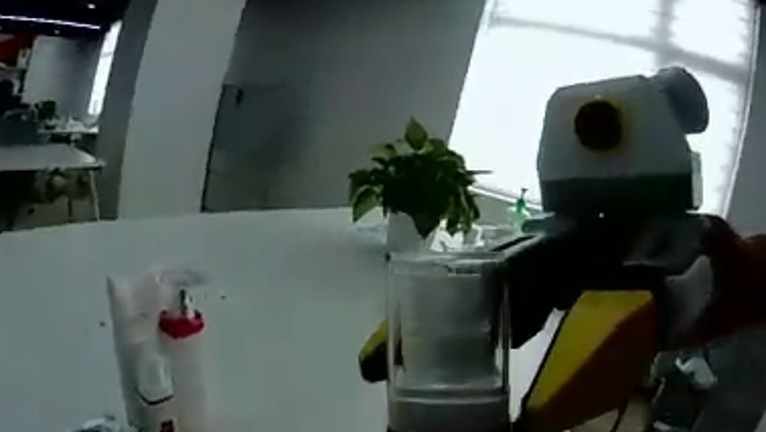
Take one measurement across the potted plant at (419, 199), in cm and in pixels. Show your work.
True size ≈ 33.5 cm
Edge pixels: (371, 154), (454, 232)
Size in the image = √((454 − 371)² + (232 − 154)²) = 114 px
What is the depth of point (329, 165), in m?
3.022
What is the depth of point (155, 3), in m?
1.822
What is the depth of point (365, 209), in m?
1.258
